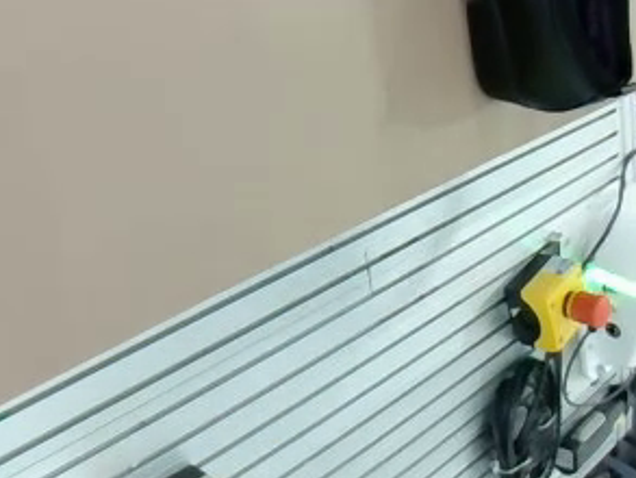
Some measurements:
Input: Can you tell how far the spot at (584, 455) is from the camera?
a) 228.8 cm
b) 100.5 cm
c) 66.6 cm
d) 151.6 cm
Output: b) 100.5 cm
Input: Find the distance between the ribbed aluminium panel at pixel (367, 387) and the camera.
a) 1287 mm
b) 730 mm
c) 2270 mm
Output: b) 730 mm
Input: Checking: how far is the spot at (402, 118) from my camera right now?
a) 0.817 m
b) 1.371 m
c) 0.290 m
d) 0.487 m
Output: d) 0.487 m
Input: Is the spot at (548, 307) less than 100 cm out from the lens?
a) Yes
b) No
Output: a) Yes
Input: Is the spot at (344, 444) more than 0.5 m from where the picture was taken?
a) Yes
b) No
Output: a) Yes
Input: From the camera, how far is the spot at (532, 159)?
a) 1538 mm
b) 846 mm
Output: b) 846 mm
